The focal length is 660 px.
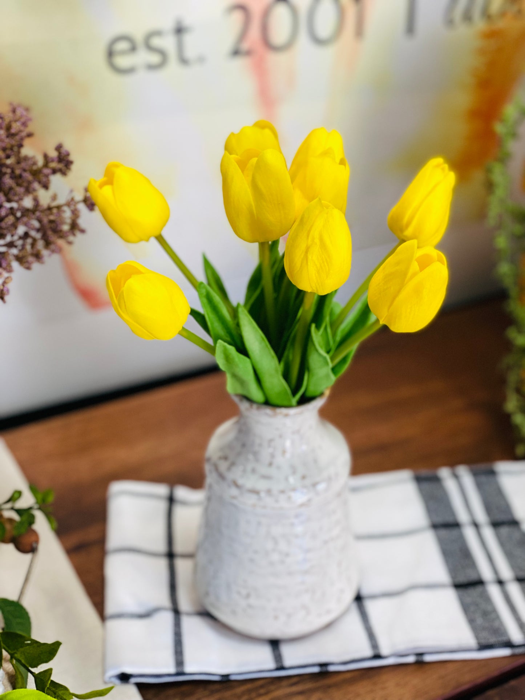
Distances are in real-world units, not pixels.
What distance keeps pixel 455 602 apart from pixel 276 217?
38 centimetres

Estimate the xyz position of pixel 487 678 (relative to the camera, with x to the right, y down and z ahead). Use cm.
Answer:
(18, 26, 52)

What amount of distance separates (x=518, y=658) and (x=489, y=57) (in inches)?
25.8

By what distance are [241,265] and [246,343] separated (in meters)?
0.38

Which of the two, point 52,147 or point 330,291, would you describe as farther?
point 52,147

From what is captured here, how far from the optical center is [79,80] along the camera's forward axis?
0.60 m

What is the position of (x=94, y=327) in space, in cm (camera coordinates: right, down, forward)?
(-19, -3, 75)

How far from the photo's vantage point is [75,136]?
0.63 m

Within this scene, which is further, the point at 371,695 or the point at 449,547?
the point at 449,547

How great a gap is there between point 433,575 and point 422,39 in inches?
22.5

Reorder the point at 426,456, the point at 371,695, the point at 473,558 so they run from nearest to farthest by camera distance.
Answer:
the point at 371,695
the point at 473,558
the point at 426,456

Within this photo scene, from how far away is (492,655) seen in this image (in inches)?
21.0

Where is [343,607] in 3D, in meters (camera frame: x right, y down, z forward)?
(0.07, 0.21, 0.54)

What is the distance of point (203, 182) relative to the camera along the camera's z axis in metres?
0.70

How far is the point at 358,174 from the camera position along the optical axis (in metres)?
0.79

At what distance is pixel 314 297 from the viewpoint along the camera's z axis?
1.32 ft

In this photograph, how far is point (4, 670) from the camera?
41 centimetres

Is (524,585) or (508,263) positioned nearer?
(524,585)

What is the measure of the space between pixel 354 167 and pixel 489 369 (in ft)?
1.01

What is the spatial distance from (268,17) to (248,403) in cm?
42

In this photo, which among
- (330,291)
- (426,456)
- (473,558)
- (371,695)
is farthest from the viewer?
(426,456)

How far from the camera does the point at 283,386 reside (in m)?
0.43

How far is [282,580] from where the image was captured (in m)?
0.50
